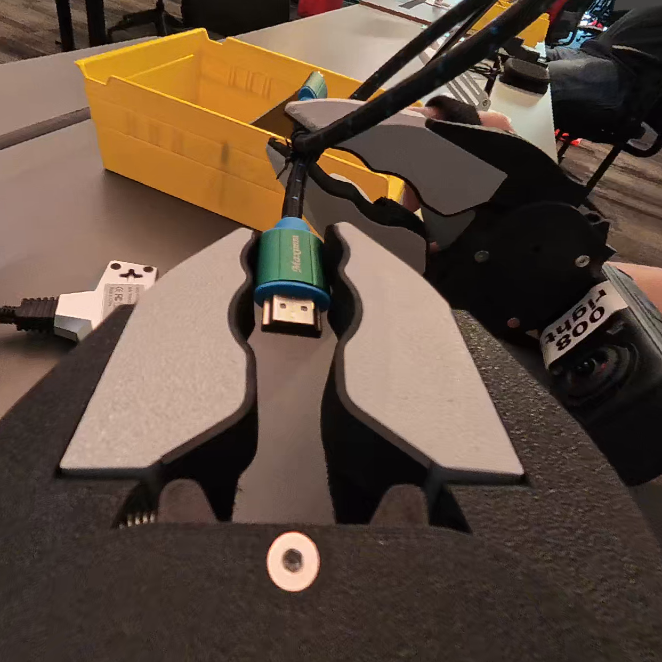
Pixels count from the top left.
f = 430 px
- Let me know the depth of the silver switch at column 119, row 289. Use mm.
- Relative to the camera, the silver switch at column 119, row 289 sits at a depth of 279 millimetres.
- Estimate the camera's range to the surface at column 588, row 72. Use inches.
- The camera is separated from the surface at column 588, row 72 by 64.2 inches.
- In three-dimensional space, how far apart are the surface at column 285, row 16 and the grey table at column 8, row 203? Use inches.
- Going straight from the surface at column 285, row 16 to the grey table at column 8, row 203 covers 58.2 inches.
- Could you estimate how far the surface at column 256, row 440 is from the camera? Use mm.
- The depth of the surface at column 256, row 440 is 79 millimetres.
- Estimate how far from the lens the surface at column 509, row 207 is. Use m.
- The surface at column 509, row 207 has a depth from the camera of 0.180 metres.
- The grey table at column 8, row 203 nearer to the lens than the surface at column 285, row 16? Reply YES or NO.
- YES
